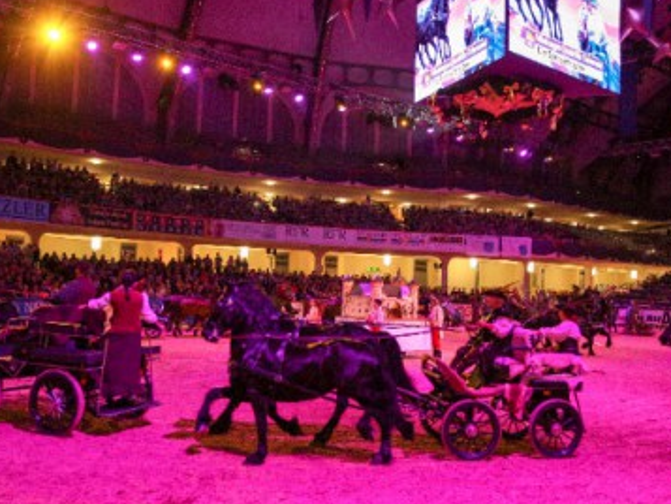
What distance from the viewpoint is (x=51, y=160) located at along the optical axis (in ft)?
113

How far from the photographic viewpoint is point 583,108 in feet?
150

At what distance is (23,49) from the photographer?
32.9 metres

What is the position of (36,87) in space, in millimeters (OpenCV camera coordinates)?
(-14686, -8133, 34133)

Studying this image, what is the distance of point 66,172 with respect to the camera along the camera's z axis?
106 feet

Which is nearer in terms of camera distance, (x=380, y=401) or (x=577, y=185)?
(x=380, y=401)

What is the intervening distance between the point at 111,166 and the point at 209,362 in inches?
925

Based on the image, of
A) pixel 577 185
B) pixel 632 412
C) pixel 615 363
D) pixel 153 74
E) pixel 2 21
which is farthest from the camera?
pixel 577 185

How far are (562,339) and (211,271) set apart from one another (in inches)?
933

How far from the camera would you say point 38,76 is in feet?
112

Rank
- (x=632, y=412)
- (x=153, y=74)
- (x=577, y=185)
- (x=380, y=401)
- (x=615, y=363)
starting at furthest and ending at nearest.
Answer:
(x=577, y=185) → (x=153, y=74) → (x=615, y=363) → (x=632, y=412) → (x=380, y=401)

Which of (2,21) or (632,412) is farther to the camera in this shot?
(2,21)

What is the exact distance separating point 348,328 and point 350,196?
126 feet

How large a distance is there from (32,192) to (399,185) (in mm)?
22077

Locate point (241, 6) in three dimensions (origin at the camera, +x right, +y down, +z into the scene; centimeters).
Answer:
(-493, -1296, 3588)

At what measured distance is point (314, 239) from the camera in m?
37.9

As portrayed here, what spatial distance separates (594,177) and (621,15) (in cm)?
3722

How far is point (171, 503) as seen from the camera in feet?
19.3

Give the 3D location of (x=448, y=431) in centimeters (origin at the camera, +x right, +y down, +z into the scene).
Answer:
(130, 205, 786)

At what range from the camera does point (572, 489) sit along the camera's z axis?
21.5 ft

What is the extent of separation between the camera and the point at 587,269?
5445 centimetres

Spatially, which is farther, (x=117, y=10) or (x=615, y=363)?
(x=117, y=10)

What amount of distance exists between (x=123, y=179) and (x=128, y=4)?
9.53m
